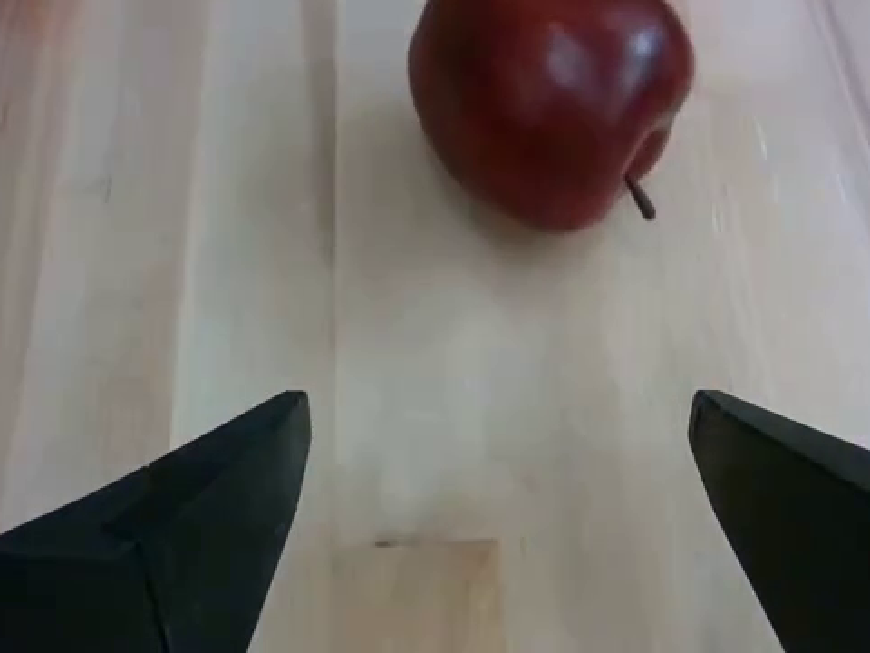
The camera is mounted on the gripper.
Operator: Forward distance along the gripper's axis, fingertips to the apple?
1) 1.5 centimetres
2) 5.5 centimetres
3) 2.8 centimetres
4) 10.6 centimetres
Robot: 2) 5.5 centimetres
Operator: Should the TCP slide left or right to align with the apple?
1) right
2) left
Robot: 1) right
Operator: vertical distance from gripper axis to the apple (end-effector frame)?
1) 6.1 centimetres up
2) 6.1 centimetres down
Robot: 1) 6.1 centimetres up
